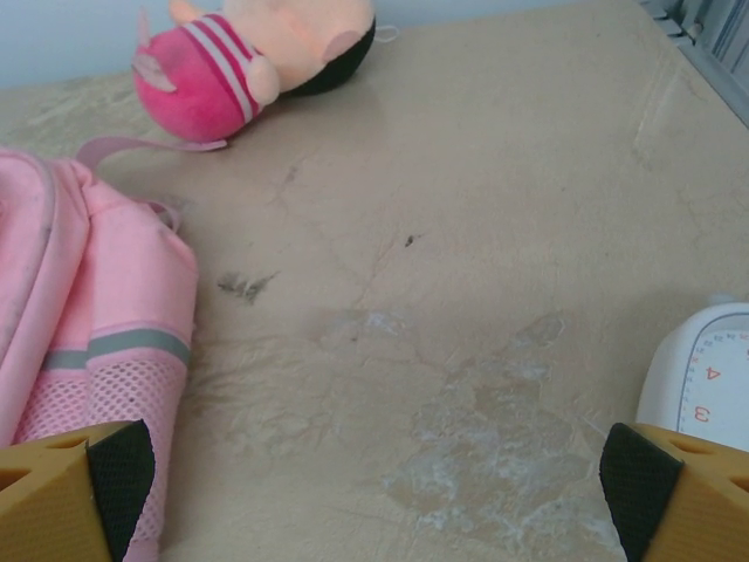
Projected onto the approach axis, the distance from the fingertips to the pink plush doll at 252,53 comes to 23.9 centimetres.
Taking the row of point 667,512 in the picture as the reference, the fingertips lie above it.
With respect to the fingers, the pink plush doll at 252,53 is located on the left.
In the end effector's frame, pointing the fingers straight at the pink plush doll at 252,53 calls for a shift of 7.7 centimetres to the left and 7.6 centimetres up.
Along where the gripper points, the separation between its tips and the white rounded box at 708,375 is 7.4 centimetres.
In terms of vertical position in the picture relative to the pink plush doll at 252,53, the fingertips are further down.
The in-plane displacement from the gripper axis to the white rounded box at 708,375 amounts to 12.8 centimetres to the right and 3.8 centimetres down.
